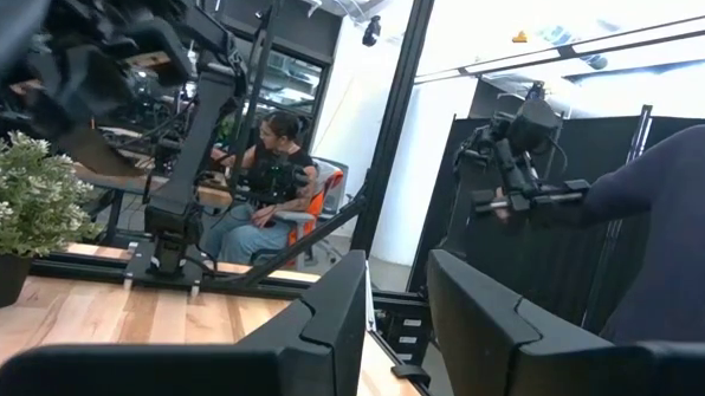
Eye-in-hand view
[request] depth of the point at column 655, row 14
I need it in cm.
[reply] ~224.3 centimeters.
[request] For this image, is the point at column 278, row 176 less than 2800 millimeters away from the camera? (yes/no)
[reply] Yes.
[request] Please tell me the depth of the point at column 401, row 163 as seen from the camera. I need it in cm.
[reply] ~358.3 centimeters.
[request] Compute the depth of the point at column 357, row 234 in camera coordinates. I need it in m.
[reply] ~0.788 meters.
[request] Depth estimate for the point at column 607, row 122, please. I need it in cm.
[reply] ~175.1 centimeters.
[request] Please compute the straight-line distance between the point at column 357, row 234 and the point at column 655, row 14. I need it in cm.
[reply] ~260.7 centimeters.
